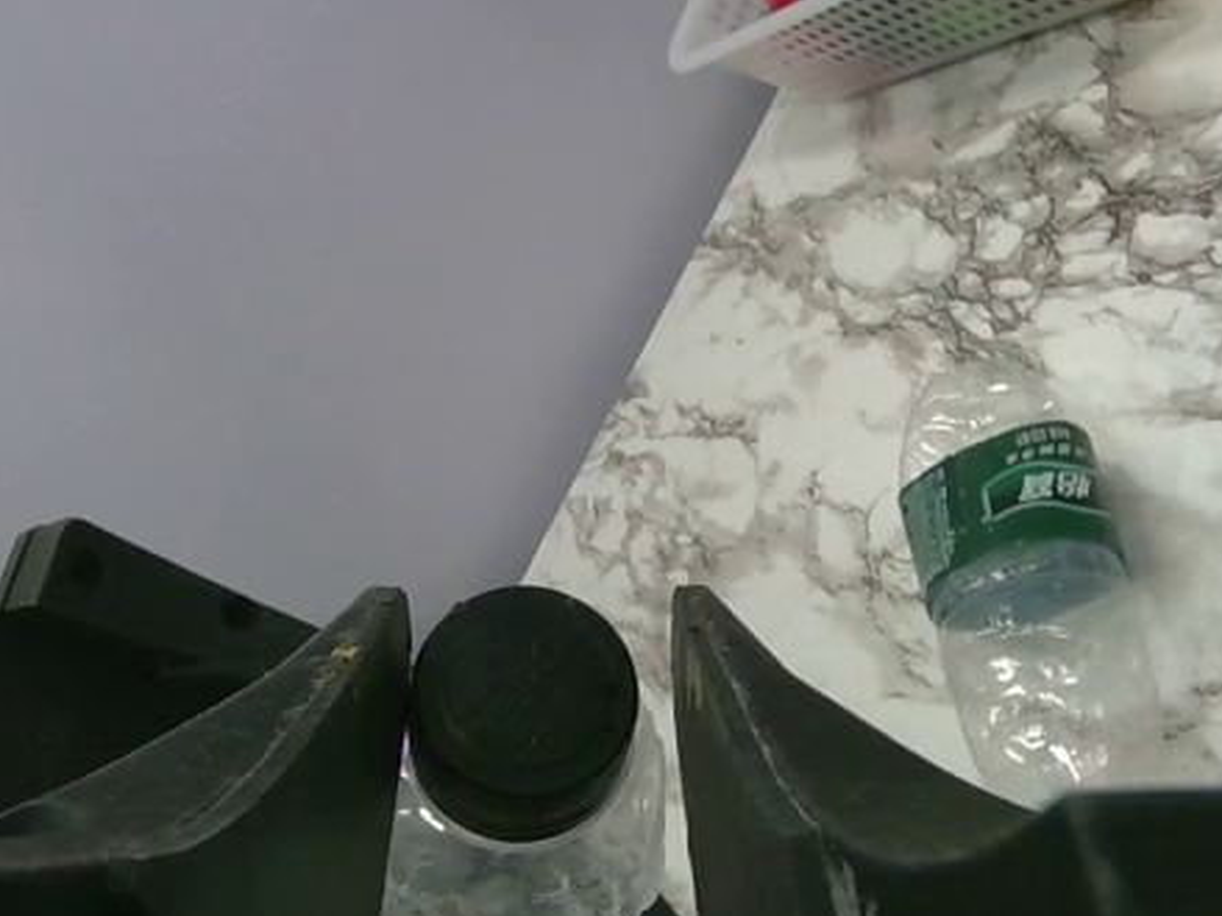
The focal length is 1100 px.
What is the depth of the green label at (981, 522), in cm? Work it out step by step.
Physical span: about 6.9 cm
Edges: (912, 546), (1097, 484)
Span in the image = sqrt((1097 - 912)^2 + (546 - 484)^2) = 195 px
Distance from the camera = focal length * physical span / span in the image = 1100 * 6.9 / 195 = 38.9 cm
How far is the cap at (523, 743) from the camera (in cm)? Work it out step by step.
Physical span: about 3.1 cm
Edges: (523, 588), (523, 839)
Span in the image = 839 - 588 = 251 px
Distance from the camera = focal length * physical span / span in the image = 1100 * 3.1 / 251 = 13.6 cm
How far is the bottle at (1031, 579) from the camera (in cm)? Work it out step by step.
Physical span: about 6.8 cm
Edges: (928, 607), (1122, 555)
Span in the image = sqrt((1122 - 928)^2 + (607 - 555)^2) = 201 px
Distance from the camera = focal length * physical span / span in the image = 1100 * 6.8 / 201 = 37.2 cm
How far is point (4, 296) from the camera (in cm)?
65.3
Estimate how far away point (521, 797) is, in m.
0.13
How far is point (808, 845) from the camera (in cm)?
6.5
